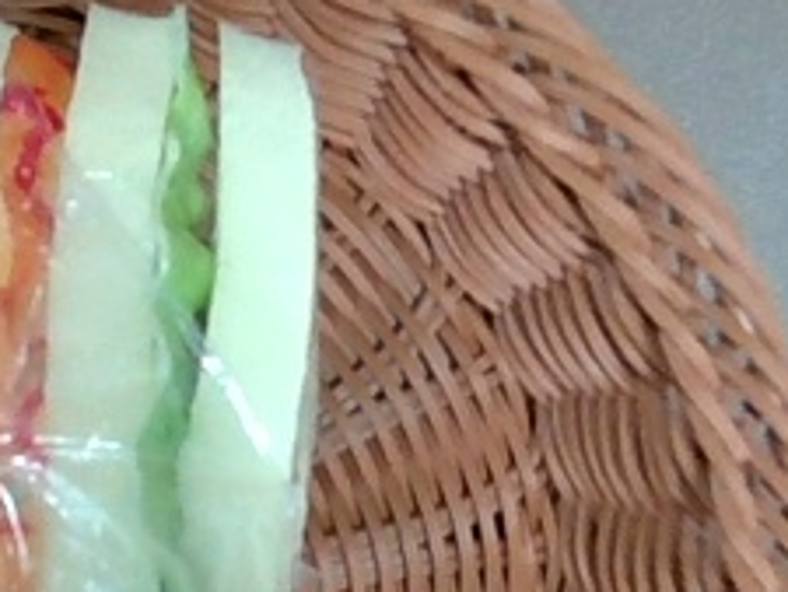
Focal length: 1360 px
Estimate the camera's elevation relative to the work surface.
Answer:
24.7 centimeters
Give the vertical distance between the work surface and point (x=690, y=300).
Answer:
5.2 centimeters
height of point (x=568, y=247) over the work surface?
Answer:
4.1 centimeters
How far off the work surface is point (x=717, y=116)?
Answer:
0.0 centimeters
